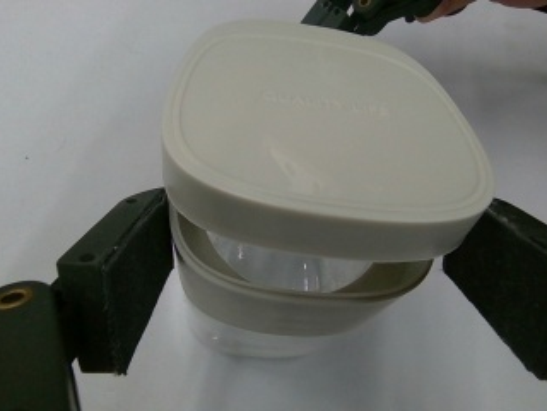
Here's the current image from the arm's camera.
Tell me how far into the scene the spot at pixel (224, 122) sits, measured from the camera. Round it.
0.08 meters.
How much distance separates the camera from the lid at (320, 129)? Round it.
0.08 meters.
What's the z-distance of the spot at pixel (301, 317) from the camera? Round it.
0.09 meters.
